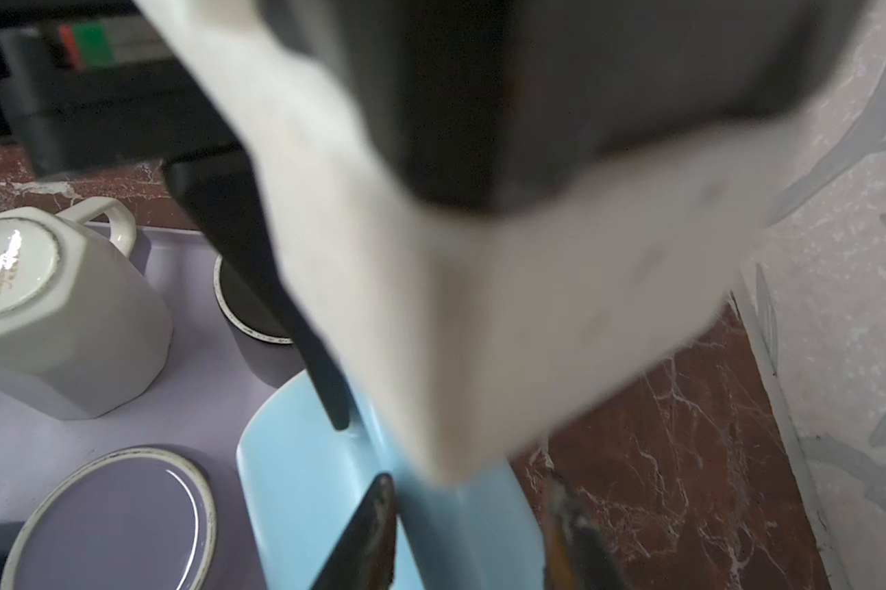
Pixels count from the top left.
Q: What forward distance along the gripper's pointing direction separates the fingertips from the mug at x=35, y=306?
[A] 0.143 m [B] 0.101 m [C] 0.203 m
A: [B] 0.101 m
Q: The gripper needs to line up with the mug at x=35, y=306; what side-to-side move does that take?
[A] 0.189 m right [B] 0.189 m left
A: [B] 0.189 m left
